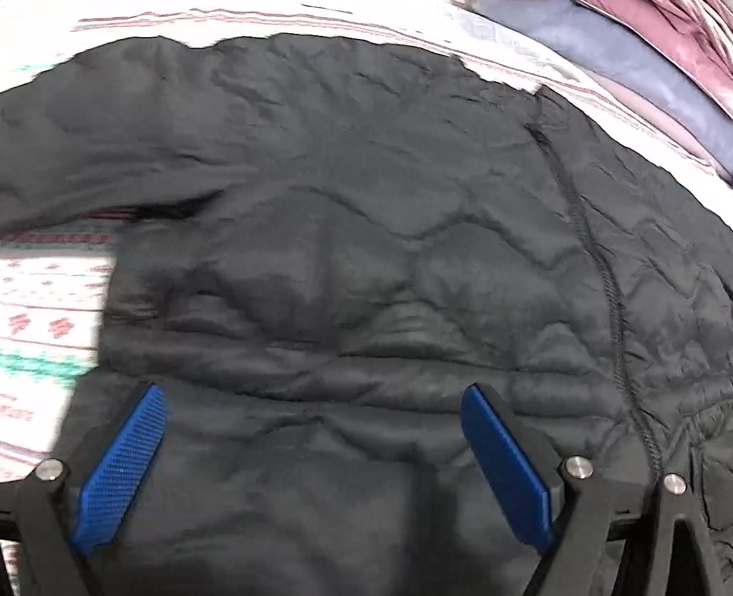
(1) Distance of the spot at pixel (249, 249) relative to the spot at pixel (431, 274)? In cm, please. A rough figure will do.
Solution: about 8 cm
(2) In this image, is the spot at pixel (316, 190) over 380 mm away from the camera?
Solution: no
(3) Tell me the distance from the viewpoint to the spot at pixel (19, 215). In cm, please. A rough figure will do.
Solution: about 14 cm
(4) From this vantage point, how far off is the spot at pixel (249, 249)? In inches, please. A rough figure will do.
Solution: about 6 in
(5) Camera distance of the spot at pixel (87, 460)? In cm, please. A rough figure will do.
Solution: about 6 cm
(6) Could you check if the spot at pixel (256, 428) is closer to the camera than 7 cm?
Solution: no
